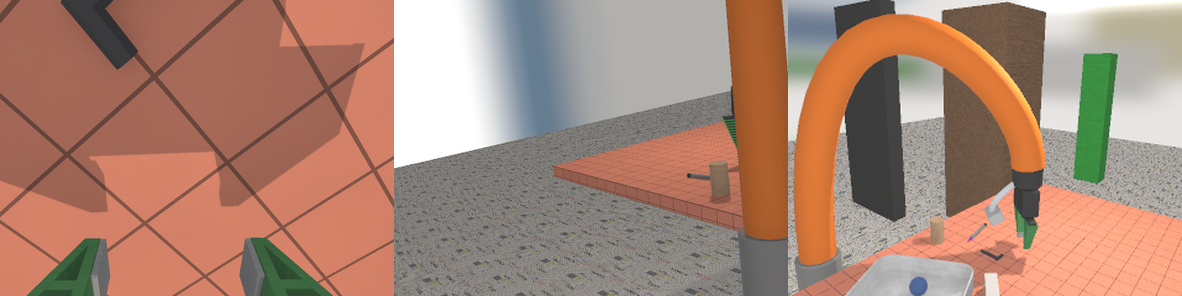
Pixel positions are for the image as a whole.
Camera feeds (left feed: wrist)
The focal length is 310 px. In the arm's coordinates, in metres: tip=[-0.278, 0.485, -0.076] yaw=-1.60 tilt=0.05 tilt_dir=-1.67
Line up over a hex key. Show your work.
Hex key: pixel (95, 14)
Where the gripper would land: (169, 210)
Error right in the picture ≈ -0.019 m
Error up in the picture ≈ 0.064 m
Picture right, in the arm's axes = (cos(yaw), sin(yaw)) = (cos(-1.60), sin(-1.60)) = (-0.029, -1.000)
Picture up, in the arm's axes = (-sin(yaw), cos(yaw)) = (1.000, -0.029)
Move = error right · picture right + error up · picture up = -0.019 · (-0.029, -1.000) + 0.064 · (1.000, -0.029) = (0.065, 0.017) m
Target = tip + move = (-0.278, 0.485) + (0.065, 0.017) = (-0.213, 0.502) m
Length of the move = √(0.065² + 0.017²) = 0.067 m
Lined up to begin with (within 0.02 m)? 0.067 ≥ 0.02, so no
